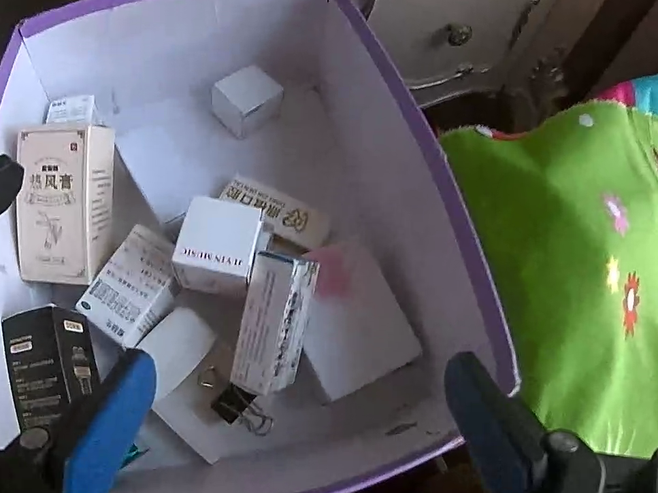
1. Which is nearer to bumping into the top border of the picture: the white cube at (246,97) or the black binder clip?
the white cube
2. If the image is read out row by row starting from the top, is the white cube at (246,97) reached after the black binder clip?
no
